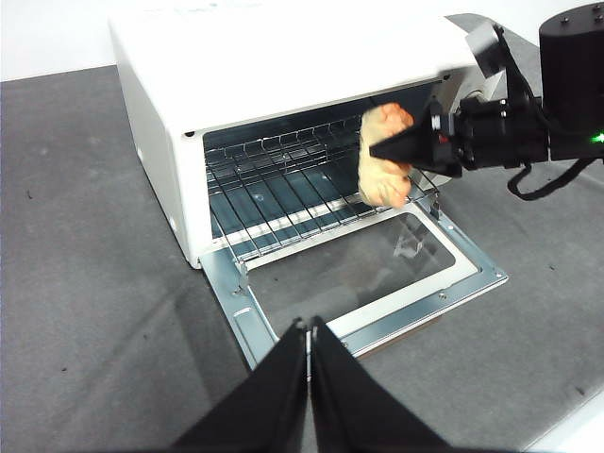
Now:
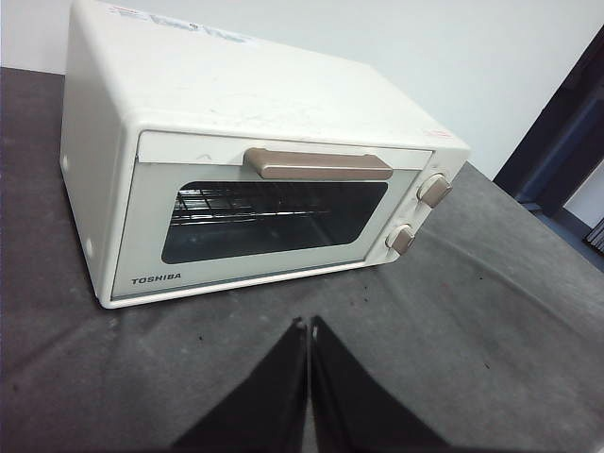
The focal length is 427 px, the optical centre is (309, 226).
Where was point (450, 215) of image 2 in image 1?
hidden
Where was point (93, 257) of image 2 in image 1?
[177, 230]
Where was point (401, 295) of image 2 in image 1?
[459, 213]
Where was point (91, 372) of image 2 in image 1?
[196, 318]
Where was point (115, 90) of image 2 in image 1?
[156, 100]
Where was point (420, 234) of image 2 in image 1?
hidden
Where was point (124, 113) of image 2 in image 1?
[166, 121]
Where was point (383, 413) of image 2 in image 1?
on the gripper
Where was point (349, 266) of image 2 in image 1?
hidden
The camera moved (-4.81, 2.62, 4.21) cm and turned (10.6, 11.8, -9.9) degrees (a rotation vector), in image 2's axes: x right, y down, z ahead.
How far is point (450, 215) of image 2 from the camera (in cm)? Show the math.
In image 1: hidden, so can't triangulate
Depth by eye ≈ 80.9 cm
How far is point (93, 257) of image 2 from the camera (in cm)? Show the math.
In image 1: (177, 230)
Lens distortion: small
Without the rotation = (177, 230) rotated by (-10.6, -11.8, 9.9) degrees = (64, 280)
Disparity in x = 64 - 93 = -29 px
Pixels from centre = 64 - 309 = -245 px
Depth = (focal length · move right - pixels from centre · move ahead) / disparity = (427 · (-4.81) - (-245) · 4.21) / (-29) = (-2053.87 - (-1031.45)) / (-29) = -1022.42 / (-29) = 35.3 cm
